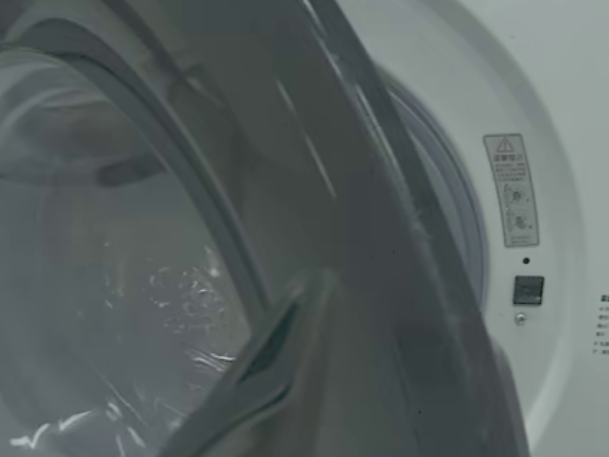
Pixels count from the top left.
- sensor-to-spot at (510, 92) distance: 45 centimeters
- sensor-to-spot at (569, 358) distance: 49 centimeters
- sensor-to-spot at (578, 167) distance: 45 centimeters
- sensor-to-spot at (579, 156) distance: 45 centimeters
